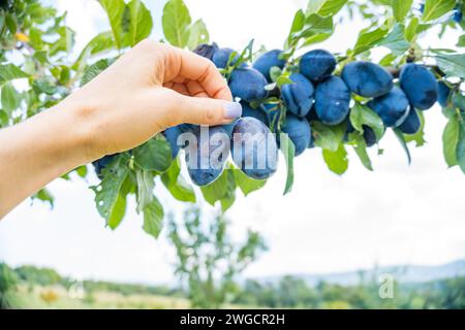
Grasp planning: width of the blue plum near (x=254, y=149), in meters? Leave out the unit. 0.032
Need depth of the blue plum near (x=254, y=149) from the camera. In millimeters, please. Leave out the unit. 515
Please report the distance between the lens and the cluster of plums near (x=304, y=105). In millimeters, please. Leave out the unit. 557
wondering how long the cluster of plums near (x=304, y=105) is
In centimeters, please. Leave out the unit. 27.5
